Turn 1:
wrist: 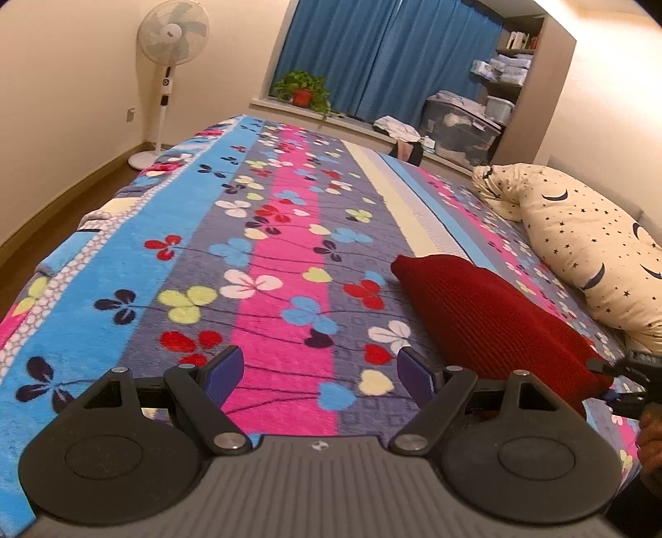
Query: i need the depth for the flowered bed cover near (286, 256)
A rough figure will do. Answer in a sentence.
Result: It's roughly 468 millimeters from the lens.
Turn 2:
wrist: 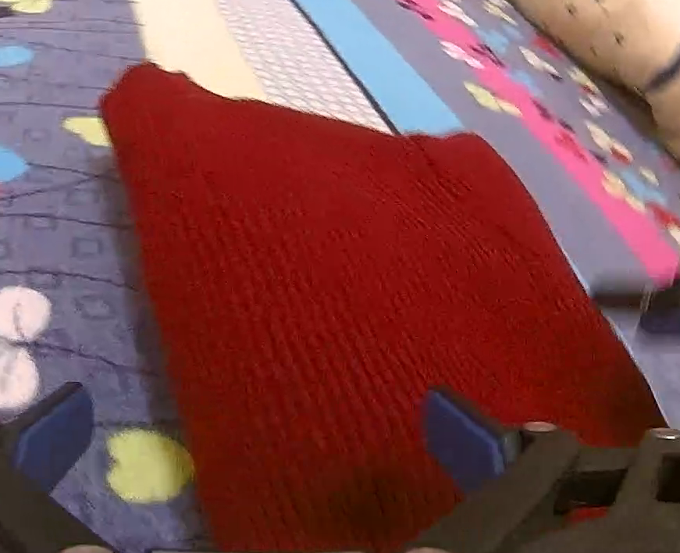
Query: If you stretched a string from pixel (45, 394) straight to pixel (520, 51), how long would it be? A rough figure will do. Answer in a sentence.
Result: My estimate is 871 millimeters.
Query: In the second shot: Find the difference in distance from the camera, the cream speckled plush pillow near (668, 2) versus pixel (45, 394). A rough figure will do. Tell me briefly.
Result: About 534 millimeters.
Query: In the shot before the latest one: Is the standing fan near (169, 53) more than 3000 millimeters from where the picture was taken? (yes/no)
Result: no
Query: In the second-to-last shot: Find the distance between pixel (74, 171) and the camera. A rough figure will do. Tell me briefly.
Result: Looks like 1101 millimeters.
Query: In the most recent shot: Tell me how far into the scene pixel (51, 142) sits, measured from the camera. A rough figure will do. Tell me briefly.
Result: Looks like 331 millimeters.
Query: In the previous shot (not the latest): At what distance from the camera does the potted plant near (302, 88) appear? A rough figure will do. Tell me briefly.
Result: Estimated at 1909 millimeters.
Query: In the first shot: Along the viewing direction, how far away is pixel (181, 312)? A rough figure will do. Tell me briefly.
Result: Looks like 305 millimeters.
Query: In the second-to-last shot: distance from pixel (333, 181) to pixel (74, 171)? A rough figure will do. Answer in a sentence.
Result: The distance is about 1329 millimeters.
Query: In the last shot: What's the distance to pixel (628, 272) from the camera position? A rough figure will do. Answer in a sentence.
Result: I'd say 500 millimeters.
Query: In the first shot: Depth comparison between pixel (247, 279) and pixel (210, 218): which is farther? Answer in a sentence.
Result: Pixel (210, 218) is the more distant one.
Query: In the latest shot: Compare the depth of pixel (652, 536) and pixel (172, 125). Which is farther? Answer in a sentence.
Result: Pixel (172, 125) sits farther back.
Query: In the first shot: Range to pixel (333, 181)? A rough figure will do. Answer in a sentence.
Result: I'd estimate 857 millimeters.
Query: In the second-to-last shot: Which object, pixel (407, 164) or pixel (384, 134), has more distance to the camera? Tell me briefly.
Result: Probably pixel (384, 134).
